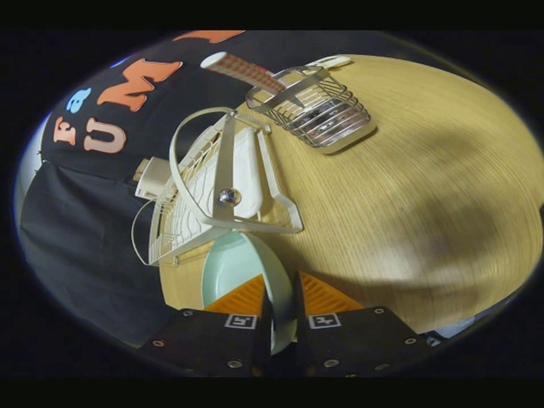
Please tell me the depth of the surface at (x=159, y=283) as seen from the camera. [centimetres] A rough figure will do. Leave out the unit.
85
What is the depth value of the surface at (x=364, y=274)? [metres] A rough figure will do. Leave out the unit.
0.13
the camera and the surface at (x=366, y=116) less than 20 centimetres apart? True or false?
true
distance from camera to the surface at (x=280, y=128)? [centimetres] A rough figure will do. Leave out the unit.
27
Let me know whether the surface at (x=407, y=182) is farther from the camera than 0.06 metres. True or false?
true
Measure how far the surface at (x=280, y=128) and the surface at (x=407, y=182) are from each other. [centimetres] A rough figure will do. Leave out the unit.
21
